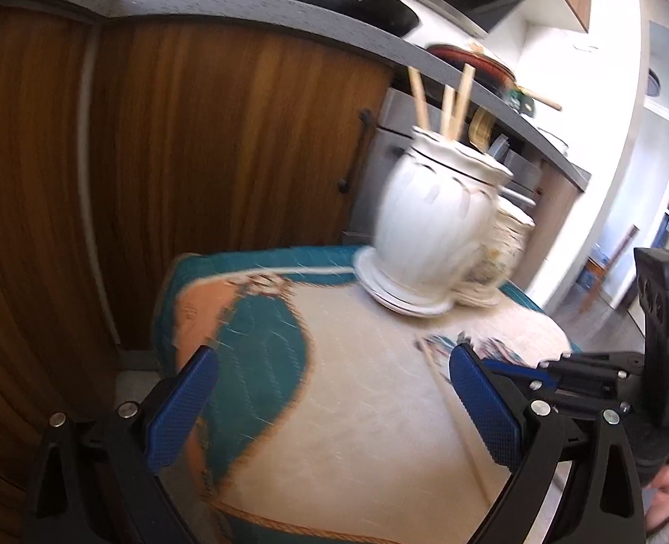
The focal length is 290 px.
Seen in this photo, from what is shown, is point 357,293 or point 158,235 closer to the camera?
point 357,293

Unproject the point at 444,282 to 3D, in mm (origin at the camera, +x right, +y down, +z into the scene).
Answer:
(89, 8, 223)

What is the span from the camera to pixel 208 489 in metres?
0.103

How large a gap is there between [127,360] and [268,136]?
22.52 inches

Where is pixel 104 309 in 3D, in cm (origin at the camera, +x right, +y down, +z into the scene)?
(-44.8, 7.4, 43.0)

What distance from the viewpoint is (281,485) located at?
0.112 m

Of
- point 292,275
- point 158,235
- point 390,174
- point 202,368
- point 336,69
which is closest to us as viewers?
point 202,368

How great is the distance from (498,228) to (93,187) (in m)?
0.538

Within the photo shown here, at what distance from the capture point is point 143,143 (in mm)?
321

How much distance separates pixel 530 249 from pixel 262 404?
1109mm

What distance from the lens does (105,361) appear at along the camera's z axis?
1.347 feet

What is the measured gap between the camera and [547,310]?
1109 mm

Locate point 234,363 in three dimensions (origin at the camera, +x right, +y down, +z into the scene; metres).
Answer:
(-0.061, 0.056, 0.164)

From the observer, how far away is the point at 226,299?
205 mm

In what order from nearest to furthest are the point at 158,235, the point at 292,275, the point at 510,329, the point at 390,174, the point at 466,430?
the point at 466,430 → the point at 292,275 → the point at 510,329 → the point at 158,235 → the point at 390,174

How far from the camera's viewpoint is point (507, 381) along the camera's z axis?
0.267 feet

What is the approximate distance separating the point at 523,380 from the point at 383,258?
0.145 meters

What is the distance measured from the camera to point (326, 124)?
41.3 centimetres

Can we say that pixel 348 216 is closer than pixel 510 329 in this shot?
No

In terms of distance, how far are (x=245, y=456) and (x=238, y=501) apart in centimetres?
2.5

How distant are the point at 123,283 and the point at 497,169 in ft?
1.895

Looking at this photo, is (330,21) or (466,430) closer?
(466,430)

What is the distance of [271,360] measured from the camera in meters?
0.174
